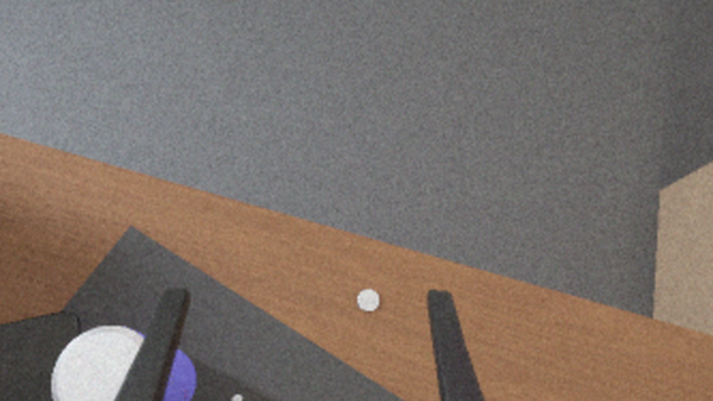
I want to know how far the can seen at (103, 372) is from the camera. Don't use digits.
twenty-seven centimetres
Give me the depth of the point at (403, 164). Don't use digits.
one hundred thirty-three centimetres
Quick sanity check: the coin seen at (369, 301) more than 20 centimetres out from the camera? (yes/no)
yes
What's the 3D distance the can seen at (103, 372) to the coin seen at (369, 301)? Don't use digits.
twenty-two centimetres
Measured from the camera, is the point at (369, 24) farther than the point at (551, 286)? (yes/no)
yes
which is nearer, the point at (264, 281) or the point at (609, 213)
the point at (264, 281)
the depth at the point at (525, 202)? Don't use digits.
one hundred thirty-four centimetres
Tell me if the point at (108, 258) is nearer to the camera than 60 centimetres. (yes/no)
yes
